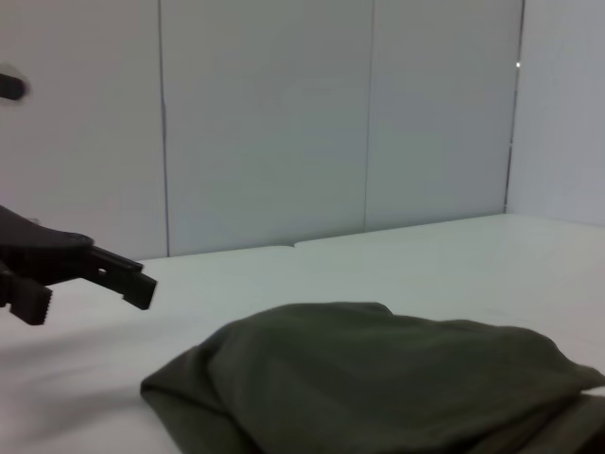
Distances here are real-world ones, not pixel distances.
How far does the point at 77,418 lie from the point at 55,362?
0.116m

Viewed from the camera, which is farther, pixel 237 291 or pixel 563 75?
pixel 563 75

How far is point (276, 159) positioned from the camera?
1003 millimetres

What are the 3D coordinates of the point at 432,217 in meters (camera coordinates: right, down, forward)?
(0.269, -0.025, 1.242)

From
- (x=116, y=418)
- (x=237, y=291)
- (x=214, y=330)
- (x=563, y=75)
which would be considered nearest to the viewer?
(x=116, y=418)

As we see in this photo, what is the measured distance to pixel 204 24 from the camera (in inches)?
34.82

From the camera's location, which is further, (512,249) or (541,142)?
(541,142)

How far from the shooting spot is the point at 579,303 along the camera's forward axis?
2.196ft

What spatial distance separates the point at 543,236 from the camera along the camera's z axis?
1.067m

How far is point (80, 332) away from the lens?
585 mm

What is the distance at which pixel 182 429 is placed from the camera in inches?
14.91

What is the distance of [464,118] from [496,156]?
0.449ft

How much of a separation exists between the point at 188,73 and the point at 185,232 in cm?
25.1

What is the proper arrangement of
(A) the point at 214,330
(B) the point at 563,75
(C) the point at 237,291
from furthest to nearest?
(B) the point at 563,75, (C) the point at 237,291, (A) the point at 214,330

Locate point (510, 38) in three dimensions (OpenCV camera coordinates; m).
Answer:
(0.437, -0.410, 1.247)

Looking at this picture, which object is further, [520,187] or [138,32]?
[520,187]

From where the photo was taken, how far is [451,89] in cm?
119.3

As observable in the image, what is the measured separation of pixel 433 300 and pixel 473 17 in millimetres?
738

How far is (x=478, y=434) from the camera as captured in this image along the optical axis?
32.2cm

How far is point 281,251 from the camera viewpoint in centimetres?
97.3

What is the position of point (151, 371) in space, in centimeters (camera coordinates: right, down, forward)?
(-13.4, 12.2, 49.2)

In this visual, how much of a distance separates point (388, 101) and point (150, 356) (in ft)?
2.469

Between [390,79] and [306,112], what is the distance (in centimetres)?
20.0
